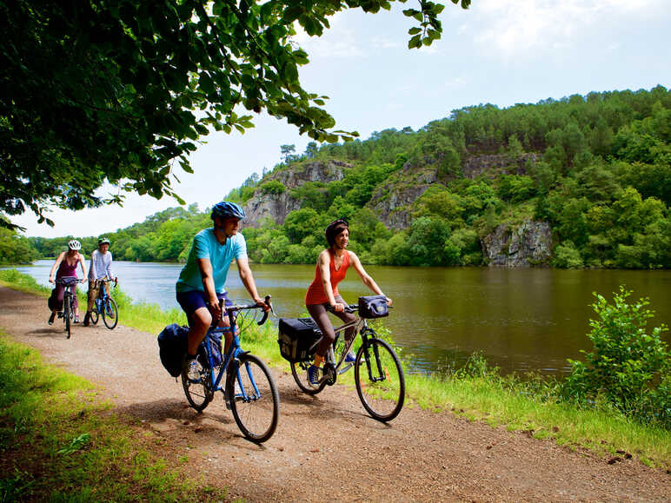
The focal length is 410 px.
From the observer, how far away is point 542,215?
7700 centimetres

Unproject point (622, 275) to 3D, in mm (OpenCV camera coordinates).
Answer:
(28818, 2441, 41531)

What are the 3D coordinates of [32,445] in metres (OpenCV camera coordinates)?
(-2.52, 1.61, 3.45)

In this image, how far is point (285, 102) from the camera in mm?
2994

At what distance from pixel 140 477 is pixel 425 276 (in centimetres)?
4653

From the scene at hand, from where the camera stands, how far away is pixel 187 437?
3.77 meters

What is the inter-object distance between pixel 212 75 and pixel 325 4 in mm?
873

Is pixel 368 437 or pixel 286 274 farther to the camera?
pixel 286 274

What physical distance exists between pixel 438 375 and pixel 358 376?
511 centimetres

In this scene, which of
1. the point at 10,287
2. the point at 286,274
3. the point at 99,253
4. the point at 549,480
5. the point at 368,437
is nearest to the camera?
the point at 549,480

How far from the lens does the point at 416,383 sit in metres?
6.26

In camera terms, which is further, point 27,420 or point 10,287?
point 10,287

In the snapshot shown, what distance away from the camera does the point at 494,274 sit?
53.0 metres

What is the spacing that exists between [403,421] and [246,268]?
7.92ft

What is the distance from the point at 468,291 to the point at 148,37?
31.2 metres

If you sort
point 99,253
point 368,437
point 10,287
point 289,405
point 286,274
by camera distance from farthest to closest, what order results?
point 286,274 > point 10,287 > point 99,253 > point 289,405 > point 368,437

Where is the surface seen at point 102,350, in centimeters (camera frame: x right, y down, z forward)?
(-413, 175, 733)

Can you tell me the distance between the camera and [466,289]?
107ft

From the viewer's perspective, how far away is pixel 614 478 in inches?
137

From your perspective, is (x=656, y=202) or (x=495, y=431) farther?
(x=656, y=202)

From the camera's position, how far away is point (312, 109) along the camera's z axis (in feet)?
9.68

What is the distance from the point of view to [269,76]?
2.83 metres

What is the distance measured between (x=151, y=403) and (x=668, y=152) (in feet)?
318
